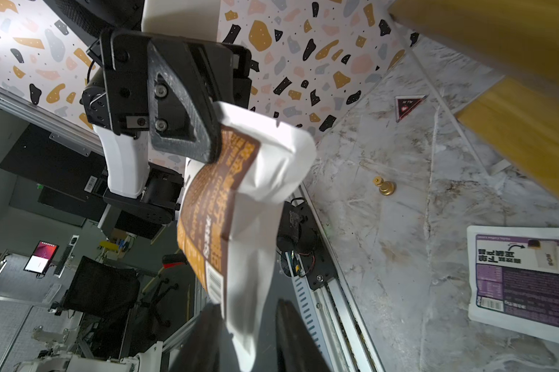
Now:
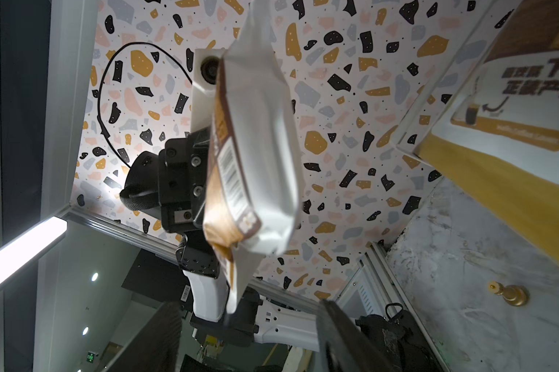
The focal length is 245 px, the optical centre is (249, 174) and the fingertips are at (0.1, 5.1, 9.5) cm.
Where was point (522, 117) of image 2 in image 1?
out of view
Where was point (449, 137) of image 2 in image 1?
out of view
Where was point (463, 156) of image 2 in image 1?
[440, 3]
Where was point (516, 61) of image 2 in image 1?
out of view
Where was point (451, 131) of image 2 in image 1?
out of view
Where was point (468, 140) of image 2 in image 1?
out of view
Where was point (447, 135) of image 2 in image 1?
out of view
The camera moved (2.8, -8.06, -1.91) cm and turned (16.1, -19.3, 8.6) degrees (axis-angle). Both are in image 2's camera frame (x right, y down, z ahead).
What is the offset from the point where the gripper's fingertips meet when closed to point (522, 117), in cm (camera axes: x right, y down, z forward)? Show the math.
Same point in image 1: out of view, so can't triangulate
Depth ≈ 12.4 cm
Right of the camera ≈ 13.9 cm
Down from the camera ≈ -2.7 cm
From the fingertips = (right, down, depth) − fingertips = (13.9, -2.7, 12.4) − (0.1, 5.1, 9.5) = (13.8, -7.8, 2.9) cm
Is that point where the fingertips would close? no
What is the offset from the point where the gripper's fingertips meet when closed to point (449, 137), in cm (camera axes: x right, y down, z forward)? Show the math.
Same point in image 1: out of view, so can't triangulate
Depth ≈ 17.6 cm
Right of the camera ≈ 14.4 cm
Down from the camera ≈ -2.4 cm
From the fingertips = (right, down, depth) − fingertips = (14.4, -2.4, 17.6) − (0.1, 5.1, 9.5) = (14.3, -7.5, 8.1) cm
Is that point where the fingertips would close? no
